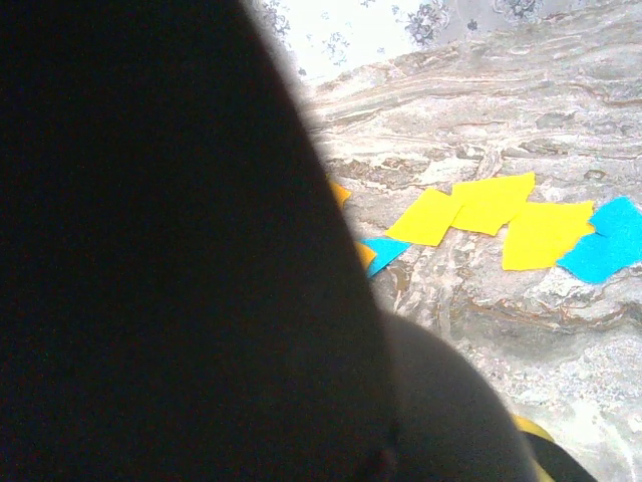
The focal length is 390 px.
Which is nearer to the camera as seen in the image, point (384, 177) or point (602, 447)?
point (602, 447)

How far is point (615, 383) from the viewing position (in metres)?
0.230

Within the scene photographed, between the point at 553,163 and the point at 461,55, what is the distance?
0.214 m

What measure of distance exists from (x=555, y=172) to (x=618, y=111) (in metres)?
0.087

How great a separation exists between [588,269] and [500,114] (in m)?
0.192

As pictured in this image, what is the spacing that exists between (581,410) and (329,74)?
1.631 ft

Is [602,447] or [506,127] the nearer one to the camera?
[602,447]

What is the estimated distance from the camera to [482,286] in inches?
11.59

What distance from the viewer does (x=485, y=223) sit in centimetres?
32.5

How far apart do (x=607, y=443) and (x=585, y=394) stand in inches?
1.04

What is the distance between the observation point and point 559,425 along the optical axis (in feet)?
0.745

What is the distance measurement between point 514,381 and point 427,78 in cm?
36.5

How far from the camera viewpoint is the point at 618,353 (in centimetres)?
23.8

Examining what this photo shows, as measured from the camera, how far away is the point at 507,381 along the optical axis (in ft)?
0.822

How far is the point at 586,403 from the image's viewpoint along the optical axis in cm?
22.9

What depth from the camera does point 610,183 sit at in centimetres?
30.7

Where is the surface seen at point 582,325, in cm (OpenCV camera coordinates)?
(17.0, 5.5, 25.4)

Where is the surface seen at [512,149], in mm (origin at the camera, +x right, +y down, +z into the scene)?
(177, -86, 363)

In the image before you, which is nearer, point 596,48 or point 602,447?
point 602,447

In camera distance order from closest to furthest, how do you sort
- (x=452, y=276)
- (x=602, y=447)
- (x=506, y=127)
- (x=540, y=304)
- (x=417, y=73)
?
(x=602, y=447) < (x=540, y=304) < (x=452, y=276) < (x=506, y=127) < (x=417, y=73)

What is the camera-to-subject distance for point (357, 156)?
1.427 feet

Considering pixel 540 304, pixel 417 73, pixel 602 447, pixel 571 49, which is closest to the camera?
pixel 602 447

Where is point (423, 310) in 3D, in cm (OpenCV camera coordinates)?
(7.8, 5.3, 30.0)
